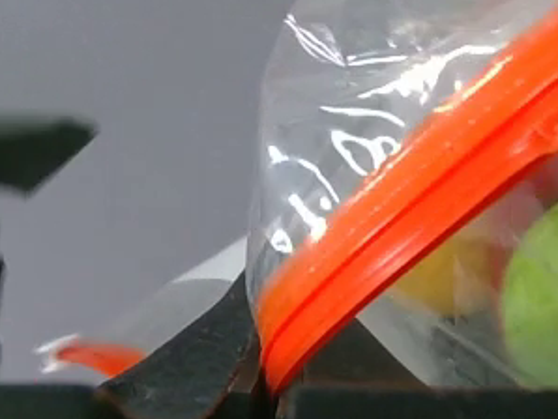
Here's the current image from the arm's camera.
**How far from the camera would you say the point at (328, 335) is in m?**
Somewhere near 0.090m.

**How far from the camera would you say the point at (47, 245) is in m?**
I'd say 0.579m.

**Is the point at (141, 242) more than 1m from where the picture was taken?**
No

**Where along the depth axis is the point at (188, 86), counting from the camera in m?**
Close to 0.534m.

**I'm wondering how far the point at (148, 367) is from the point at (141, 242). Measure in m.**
roughly 0.533m

